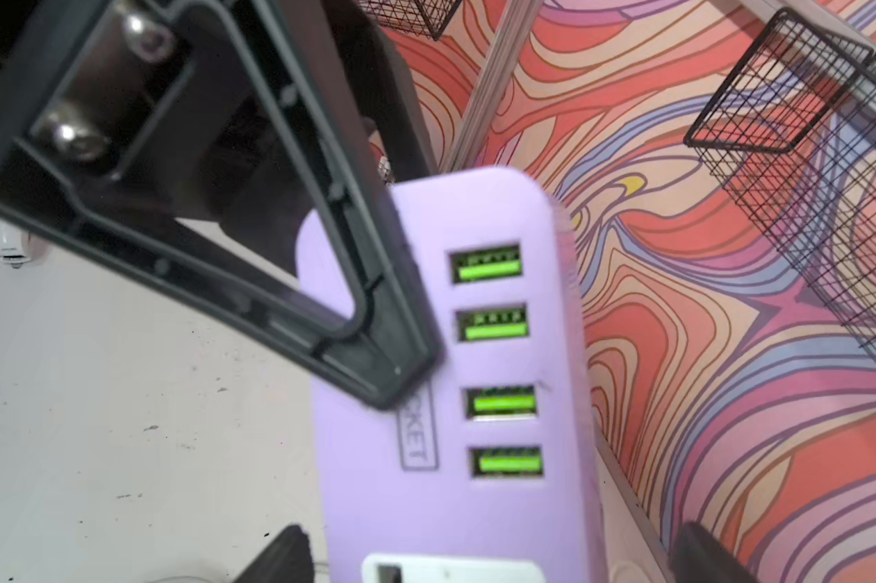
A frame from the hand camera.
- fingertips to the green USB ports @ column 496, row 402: 0.033 meters
